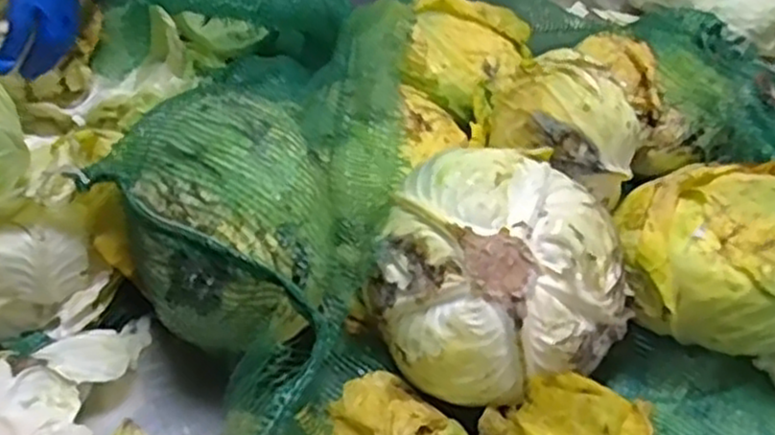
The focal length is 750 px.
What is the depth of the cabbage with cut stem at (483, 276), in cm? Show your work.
Edge pixels: (368, 286), (626, 286)
Physical size ≈ 18.9 cm
Size in pixels = 626 - 368 = 258 px
Distance from the camera = focal length × physical size / size in pixels = 750 × 18.9 / 258 = 54.9 cm
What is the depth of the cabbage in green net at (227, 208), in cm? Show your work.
Edge pixels: (167, 101), (247, 349)
Physical size ≈ 19.6 cm
Size in pixels = √((247 - 167)² + (349 - 101)²) = 261 px
Distance from the camera = focal length × physical size / size in pixels = 750 × 19.6 / 261 = 56.3 cm
